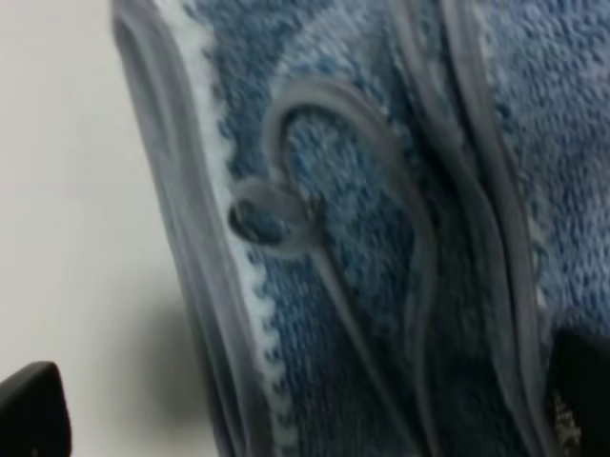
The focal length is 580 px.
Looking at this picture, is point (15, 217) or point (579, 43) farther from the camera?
point (15, 217)

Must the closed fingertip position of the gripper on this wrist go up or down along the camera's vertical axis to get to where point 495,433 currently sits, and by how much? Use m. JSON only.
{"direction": "down", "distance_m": 0.021}

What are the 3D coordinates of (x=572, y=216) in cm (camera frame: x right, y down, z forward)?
(5.9, -0.3, 13.1)

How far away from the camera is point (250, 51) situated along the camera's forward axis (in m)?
0.13

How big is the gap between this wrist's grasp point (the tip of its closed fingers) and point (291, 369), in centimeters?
2.2

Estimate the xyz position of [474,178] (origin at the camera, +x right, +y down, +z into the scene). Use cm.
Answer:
(3.6, -1.2, 12.7)

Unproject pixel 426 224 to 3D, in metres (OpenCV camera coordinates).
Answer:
(0.027, -0.002, 0.134)

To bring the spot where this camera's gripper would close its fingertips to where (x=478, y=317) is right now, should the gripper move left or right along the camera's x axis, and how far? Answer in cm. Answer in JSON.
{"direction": "right", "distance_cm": 3.7}

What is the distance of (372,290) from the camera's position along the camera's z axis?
0.14m

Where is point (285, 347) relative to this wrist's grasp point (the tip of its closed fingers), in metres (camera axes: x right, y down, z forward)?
(-0.009, -0.002, 0.019)

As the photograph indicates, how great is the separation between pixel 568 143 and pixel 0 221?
141 mm

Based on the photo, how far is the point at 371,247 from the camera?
0.14 meters

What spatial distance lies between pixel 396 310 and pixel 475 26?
6.8 cm

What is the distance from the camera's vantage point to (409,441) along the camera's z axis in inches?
6.07

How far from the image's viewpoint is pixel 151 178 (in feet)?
0.52

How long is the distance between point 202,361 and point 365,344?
0.06m

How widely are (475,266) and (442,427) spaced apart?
45 millimetres

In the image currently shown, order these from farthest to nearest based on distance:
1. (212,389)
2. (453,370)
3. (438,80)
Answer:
1. (212,389)
2. (453,370)
3. (438,80)

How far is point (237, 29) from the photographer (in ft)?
0.42

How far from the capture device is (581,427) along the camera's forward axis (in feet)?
0.38

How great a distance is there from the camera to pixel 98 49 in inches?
5.90

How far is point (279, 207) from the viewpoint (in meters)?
0.14

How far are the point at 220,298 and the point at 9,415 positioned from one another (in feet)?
0.18

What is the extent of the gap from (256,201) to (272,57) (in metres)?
0.03

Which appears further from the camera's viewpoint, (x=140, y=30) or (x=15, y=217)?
(x=15, y=217)

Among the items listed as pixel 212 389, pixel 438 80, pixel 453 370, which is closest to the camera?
pixel 438 80

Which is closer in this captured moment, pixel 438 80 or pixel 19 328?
pixel 438 80
